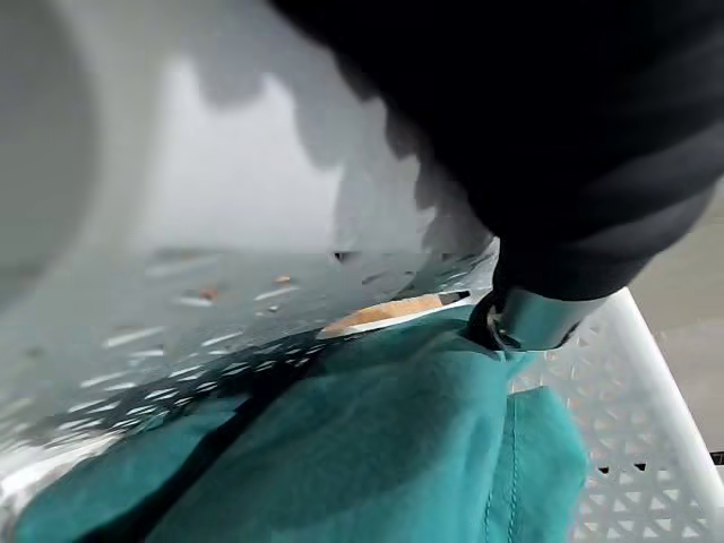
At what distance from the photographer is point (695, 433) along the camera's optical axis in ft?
0.503

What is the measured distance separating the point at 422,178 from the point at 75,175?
5.1 centimetres

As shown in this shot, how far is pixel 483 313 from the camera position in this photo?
0.326 ft

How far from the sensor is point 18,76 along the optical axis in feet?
0.110

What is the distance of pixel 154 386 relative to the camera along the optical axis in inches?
3.51

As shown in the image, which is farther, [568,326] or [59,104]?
[568,326]

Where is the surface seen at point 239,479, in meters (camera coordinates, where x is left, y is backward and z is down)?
(0.040, -0.105, 0.060)

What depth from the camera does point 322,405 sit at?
11.8 centimetres

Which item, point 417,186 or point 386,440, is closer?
point 417,186

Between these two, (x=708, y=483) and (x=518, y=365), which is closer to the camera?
(x=518, y=365)

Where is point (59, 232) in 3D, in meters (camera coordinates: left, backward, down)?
(0.033, -0.036, -0.005)

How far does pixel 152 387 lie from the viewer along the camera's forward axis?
0.089m

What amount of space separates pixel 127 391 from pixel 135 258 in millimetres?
62

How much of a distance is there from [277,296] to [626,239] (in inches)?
2.54

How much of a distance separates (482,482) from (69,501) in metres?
0.131

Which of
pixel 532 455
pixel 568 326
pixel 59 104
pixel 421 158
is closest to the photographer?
pixel 59 104

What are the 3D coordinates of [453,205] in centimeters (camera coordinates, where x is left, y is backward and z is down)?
(-1.7, -7.1, -1.6)

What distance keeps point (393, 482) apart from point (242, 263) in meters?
0.074

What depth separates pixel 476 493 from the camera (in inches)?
3.68

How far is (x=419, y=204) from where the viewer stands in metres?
0.067

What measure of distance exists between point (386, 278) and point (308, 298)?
0.063 ft

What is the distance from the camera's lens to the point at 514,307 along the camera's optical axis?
8.5 cm

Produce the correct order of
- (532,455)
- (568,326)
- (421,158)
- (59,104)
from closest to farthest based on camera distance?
(59,104) < (421,158) < (568,326) < (532,455)
